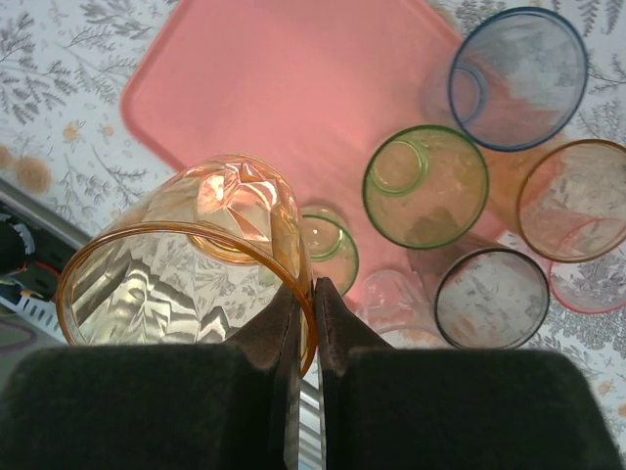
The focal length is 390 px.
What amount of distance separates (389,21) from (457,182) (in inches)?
7.40

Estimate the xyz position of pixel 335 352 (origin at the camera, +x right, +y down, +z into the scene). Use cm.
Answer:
(0.4, 2.3, 7.5)

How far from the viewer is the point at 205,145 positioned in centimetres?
39.2

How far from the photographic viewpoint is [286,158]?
0.391 m

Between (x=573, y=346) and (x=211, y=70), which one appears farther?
(x=573, y=346)

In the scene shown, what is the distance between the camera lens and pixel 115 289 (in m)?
0.142

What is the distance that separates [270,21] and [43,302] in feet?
1.348

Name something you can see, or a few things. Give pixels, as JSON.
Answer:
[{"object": "amber glass", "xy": [187, 264]}]

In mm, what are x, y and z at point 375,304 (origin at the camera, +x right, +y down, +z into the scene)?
(67, 79, 431)

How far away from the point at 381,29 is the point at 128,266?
0.317 metres

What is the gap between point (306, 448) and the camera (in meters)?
0.498

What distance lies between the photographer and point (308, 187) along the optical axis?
39.8 cm

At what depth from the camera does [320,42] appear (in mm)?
359

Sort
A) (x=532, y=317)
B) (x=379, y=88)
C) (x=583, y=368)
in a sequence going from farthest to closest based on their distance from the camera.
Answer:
(x=583, y=368) → (x=379, y=88) → (x=532, y=317)

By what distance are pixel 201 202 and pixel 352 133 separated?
0.272 meters

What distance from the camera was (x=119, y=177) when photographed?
0.410m

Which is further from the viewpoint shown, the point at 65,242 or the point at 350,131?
the point at 65,242

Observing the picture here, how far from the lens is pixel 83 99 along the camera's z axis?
389 millimetres
